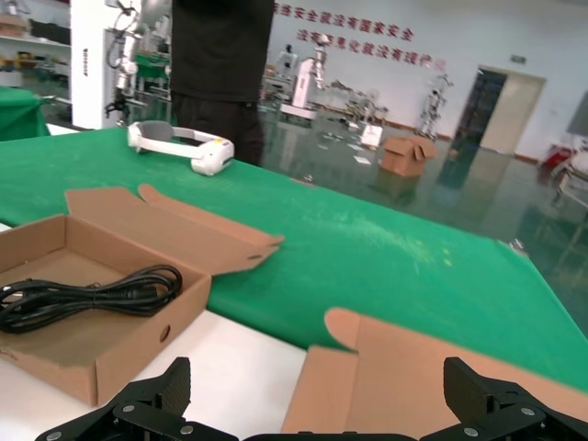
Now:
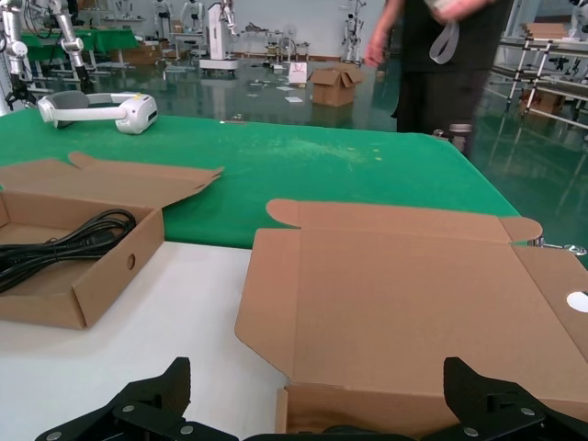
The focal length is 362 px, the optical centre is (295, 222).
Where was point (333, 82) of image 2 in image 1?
[404, 152]
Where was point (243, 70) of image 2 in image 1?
[320, 121]
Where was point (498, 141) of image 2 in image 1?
[569, 251]
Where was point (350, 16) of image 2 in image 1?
[434, 92]
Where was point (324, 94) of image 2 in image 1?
[393, 161]
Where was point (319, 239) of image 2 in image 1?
[378, 377]
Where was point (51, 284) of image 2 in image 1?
[80, 334]
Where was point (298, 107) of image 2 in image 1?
[364, 168]
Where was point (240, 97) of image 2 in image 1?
[310, 146]
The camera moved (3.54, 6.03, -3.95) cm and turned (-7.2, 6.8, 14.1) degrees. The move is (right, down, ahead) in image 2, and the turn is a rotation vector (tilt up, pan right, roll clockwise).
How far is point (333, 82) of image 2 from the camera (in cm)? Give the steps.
In image 1: (404, 152)
Lens distortion: small
Without the rotation = (404, 152) rotated by (7.2, -6.8, -14.1) degrees = (336, 86)
Disparity in y = 86 - 82 = 4 px, too small to triangulate
Depth by eye: about 336.6 cm
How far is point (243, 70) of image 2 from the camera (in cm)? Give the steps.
In image 1: (320, 121)
Lens distortion: small
Without the rotation = (320, 121) rotated by (7.2, -6.8, -14.1) degrees = (245, 72)
Disparity in x = 245 - 243 = 2 px, too small to triangulate
Depth by eye: about 513.5 cm
